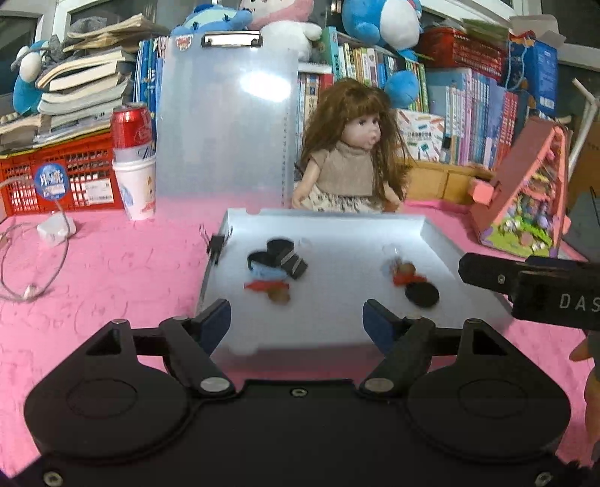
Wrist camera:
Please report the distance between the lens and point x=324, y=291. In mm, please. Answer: About 286 mm from the camera.
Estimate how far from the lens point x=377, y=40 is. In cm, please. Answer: That's 44.0 cm.
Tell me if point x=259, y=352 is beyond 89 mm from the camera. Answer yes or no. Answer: yes
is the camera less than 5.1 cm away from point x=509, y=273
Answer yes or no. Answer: no
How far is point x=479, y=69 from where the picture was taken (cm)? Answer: Roughly 46.7 cm.
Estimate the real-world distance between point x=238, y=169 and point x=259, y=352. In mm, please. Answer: They're about 302 mm apart.
